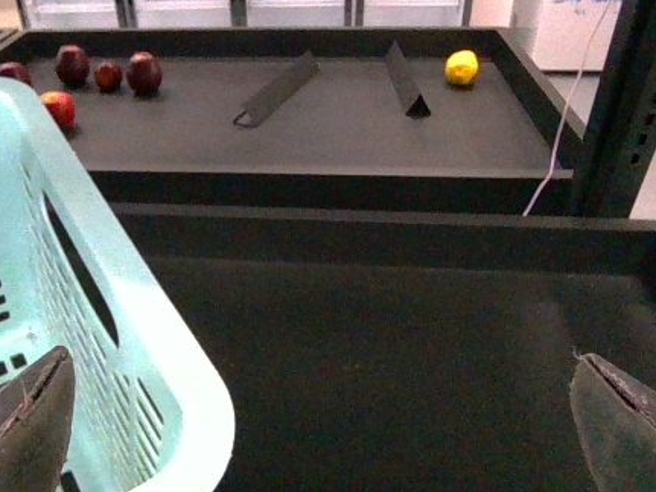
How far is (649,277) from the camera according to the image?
75.2 cm

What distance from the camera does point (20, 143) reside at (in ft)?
1.071

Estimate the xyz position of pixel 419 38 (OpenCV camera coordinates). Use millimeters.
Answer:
(210, -482, 1424)

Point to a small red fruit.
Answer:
(61, 107)

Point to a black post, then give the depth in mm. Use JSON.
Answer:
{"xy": [646, 34], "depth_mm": 688}

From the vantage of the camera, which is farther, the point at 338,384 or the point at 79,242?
the point at 338,384

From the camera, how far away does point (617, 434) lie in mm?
92

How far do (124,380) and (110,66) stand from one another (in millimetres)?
1154

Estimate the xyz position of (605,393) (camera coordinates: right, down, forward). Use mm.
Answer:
(42, 22, 95)

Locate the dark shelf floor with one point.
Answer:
[394, 369]

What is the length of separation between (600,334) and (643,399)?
26.37 inches

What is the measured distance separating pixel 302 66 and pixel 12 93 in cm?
107.0

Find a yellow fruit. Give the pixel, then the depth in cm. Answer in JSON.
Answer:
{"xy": [458, 67], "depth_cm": 127.6}

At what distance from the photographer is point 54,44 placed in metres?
1.415

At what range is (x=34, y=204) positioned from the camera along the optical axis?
335mm

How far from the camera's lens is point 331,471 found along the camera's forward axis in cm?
54.3

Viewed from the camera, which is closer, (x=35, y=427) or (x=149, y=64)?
(x=35, y=427)

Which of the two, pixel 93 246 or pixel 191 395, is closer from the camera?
pixel 191 395

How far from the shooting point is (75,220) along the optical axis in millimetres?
260

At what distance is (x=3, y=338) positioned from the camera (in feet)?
1.363

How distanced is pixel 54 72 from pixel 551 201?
1.117 meters
